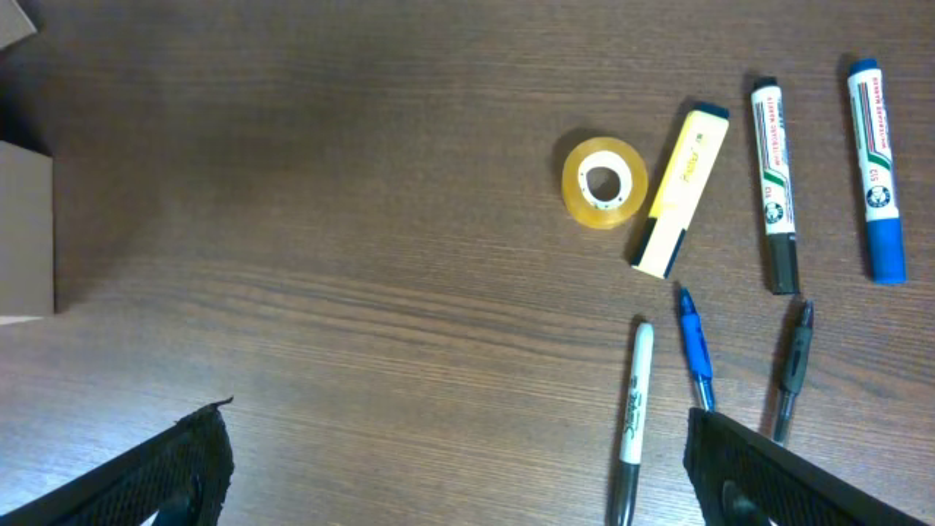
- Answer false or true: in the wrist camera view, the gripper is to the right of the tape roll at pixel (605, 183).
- false
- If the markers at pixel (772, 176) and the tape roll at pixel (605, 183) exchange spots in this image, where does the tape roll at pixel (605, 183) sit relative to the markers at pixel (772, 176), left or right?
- right
